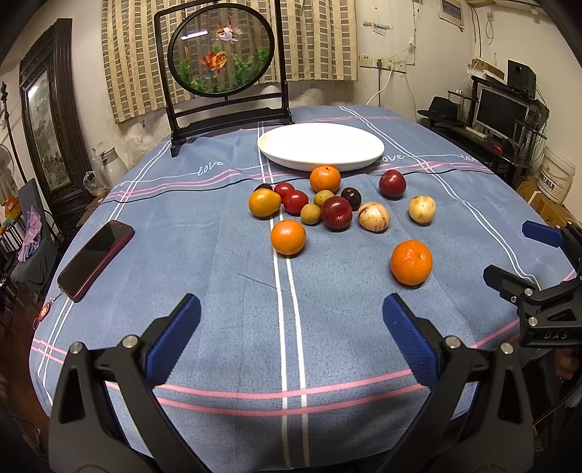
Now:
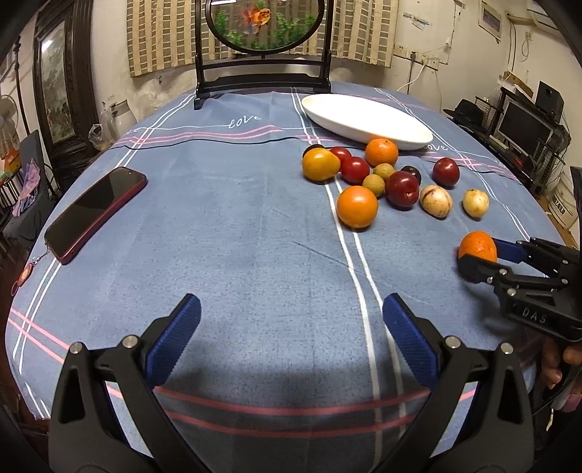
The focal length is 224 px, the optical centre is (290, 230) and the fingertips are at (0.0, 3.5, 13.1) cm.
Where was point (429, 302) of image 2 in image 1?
[349, 313]
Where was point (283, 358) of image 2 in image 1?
[221, 357]
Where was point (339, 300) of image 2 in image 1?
[263, 315]
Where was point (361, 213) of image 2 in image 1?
[288, 243]
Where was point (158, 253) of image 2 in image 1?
[143, 289]
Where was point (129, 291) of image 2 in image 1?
[125, 318]
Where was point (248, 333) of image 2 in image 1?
[200, 341]
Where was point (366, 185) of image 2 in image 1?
[302, 214]
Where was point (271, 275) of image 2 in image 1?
[218, 300]
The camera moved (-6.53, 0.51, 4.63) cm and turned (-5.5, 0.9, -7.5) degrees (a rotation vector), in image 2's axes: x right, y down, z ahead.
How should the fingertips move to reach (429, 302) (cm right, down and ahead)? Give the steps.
In image 1: (349, 313)
Lens distortion: too large to triangulate
Depth by eye ≈ 14.0 cm
Right of the camera ≈ 10.5 cm
Down from the camera ≈ 5.4 cm
Offset = (right, down, depth) − fingertips = (10.5, 5.4, 14.0) − (0.0, 3.5, 13.1) = (10.5, 1.9, 0.9) cm
Between the fingers? no
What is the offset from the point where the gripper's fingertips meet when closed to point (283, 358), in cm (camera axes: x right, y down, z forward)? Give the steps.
In image 1: (221, 357)
Lens distortion: too large to triangulate
Depth by eye ≈ 11.3 cm
Right of the camera ≈ -0.4 cm
Down from the camera ≈ 7.3 cm
Offset = (right, down, depth) − fingertips = (-0.4, 7.3, 11.3) − (0.0, 3.5, 13.1) = (-0.4, 3.8, -1.8) cm
Between the fingers? no
